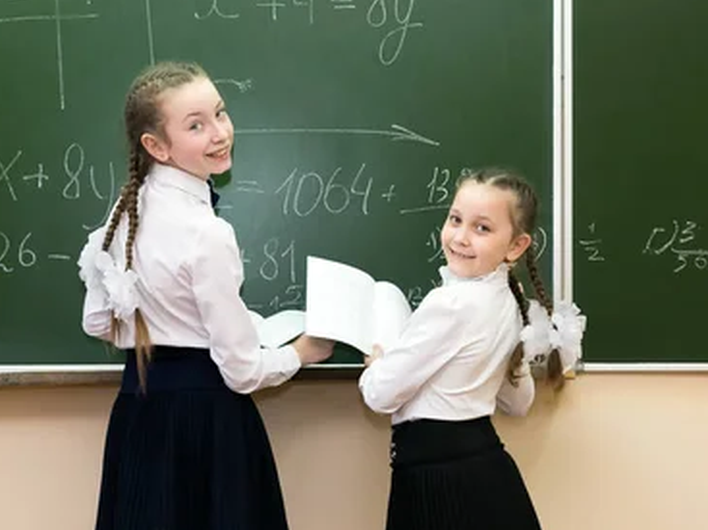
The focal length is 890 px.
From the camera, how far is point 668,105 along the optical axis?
7.25 ft

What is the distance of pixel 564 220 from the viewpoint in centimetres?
217

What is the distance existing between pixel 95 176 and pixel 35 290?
1.00 ft

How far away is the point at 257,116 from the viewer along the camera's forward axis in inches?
83.0

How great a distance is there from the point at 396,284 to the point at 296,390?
1.17 ft

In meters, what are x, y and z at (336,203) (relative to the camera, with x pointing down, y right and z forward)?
(-0.15, -0.04, 2.13)

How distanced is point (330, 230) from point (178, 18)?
0.62 metres

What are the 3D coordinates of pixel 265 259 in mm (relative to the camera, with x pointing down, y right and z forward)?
(-14, -212, 2113)

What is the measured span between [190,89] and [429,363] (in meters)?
0.73

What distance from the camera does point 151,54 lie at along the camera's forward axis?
210 cm

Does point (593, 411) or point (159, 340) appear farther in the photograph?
point (593, 411)

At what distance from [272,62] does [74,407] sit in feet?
3.17

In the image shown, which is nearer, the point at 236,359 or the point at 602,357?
the point at 236,359

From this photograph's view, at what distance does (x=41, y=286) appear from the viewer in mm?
2075

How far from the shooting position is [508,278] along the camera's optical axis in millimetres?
1922

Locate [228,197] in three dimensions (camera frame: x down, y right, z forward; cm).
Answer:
(-16, -30, 210)

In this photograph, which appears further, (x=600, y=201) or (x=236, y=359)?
(x=600, y=201)

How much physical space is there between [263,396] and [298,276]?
31 centimetres

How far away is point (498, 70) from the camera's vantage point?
7.11ft

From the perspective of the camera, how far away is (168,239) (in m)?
1.74

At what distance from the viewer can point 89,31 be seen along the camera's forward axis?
2093 mm
